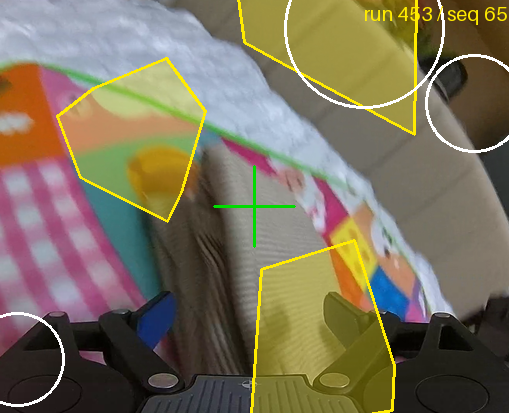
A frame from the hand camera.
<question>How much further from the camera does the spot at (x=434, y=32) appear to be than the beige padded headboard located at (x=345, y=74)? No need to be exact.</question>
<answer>by 0.15 m</answer>
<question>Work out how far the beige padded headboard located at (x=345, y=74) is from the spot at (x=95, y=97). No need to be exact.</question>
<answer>Looks like 0.58 m.</answer>
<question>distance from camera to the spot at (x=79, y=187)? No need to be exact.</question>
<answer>It's about 0.18 m away.</answer>
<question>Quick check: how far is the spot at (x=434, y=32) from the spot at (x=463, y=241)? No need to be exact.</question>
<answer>The distance is about 0.76 m.</answer>
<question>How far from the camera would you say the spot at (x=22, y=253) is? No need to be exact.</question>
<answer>I'd estimate 0.13 m.</answer>
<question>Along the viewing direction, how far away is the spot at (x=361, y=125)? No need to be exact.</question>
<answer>Around 0.67 m.</answer>
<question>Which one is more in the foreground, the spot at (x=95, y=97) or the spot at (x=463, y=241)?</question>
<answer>It's the spot at (x=95, y=97).</answer>
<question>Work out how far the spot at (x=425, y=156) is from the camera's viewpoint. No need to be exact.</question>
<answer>0.65 m.</answer>
